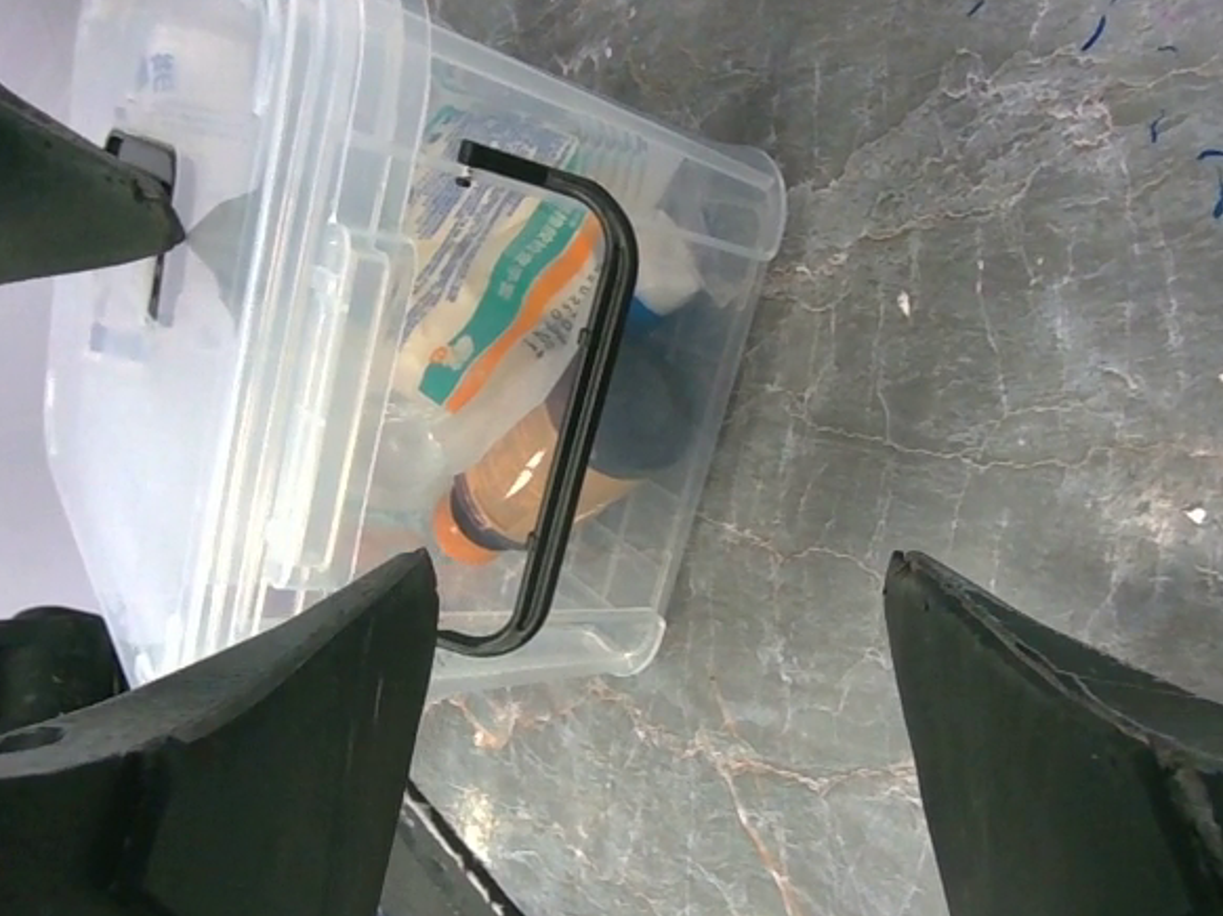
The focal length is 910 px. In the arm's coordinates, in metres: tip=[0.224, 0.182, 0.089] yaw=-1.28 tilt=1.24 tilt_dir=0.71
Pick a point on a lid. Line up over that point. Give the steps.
Lid: pixel (255, 59)
Going straight down, the gripper lands at: (937, 578)
Offset right in the image ≈ -0.048 m
Offset up in the image ≈ 0.092 m
Image right, in the arm's axes = (cos(yaw), sin(yaw)) = (cos(-1.28), sin(-1.28)) = (0.287, -0.958)
Image up, in the arm's axes = (-sin(yaw), cos(yaw)) = (0.958, 0.287)
Move = offset right × image right + offset up × image up = -0.048 × (0.287, -0.958) + 0.092 × (0.958, 0.287) = (0.074, 0.072) m
New position = tip + move = (0.224, 0.182) + (0.074, 0.072) = (0.298, 0.254) m
Length of the move = √(0.074² + 0.072²) = 0.103 m
Lined up already (within 0.02 m)? 0.103 ≥ 0.02, so no
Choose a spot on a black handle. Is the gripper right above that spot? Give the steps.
Black handle: pixel (602, 337)
Going straight down, the gripper lands at: (937, 578)
Offset right in the image ≈ -0.036 m
Offset up in the image ≈ 0.050 m
Image right, in the arm's axes = (cos(yaw), sin(yaw)) = (cos(-1.28), sin(-1.28)) = (0.287, -0.958)
Image up, in the arm's axes = (-sin(yaw), cos(yaw)) = (0.958, 0.287)
Move = offset right × image right + offset up × image up = -0.036 × (0.287, -0.958) + 0.050 × (0.958, 0.287) = (0.038, 0.049) m
New position = tip + move = (0.224, 0.182) + (0.038, 0.049) = (0.262, 0.231) m
Length of the move = √(0.038² + 0.049²) = 0.062 m
Lined up (within 0.02 m)? 0.062 ≥ 0.02, so no
